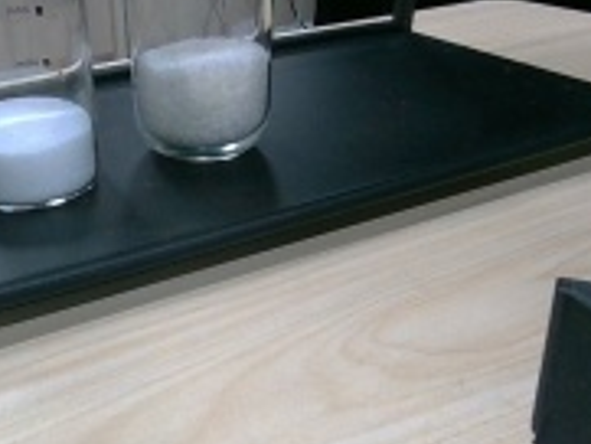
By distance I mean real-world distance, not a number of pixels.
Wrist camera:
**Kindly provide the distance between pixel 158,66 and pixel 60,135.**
Measured point to point, pixel 158,66 and pixel 60,135 are 5.0 cm apart.

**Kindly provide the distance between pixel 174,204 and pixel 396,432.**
Measured point to point, pixel 174,204 and pixel 396,432 are 12.9 cm apart.

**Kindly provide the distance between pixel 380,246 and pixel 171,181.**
Measured point to point, pixel 380,246 and pixel 171,181 are 8.8 cm apart.

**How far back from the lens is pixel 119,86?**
Looking through the camera, pixel 119,86 is about 39.1 cm away.

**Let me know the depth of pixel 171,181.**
The z-distance from the camera to pixel 171,181 is 28.9 cm.

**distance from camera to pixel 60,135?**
Looking through the camera, pixel 60,135 is about 25.3 cm away.

